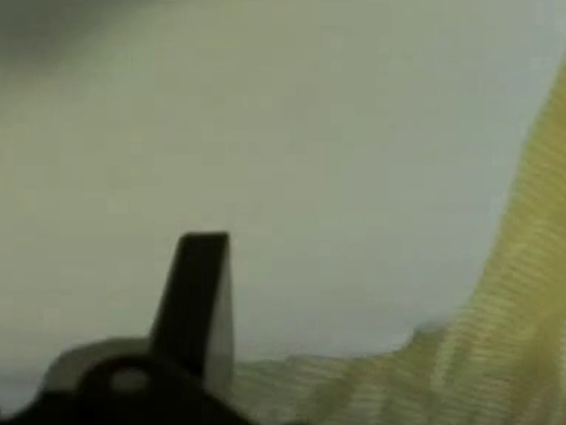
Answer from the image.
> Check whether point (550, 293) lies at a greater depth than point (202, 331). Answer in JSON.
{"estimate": true}
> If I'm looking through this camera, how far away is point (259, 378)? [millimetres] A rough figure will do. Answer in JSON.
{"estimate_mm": 731}
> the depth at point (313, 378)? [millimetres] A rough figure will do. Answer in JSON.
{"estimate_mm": 753}
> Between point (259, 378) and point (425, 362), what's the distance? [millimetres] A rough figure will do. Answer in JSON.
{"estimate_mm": 130}
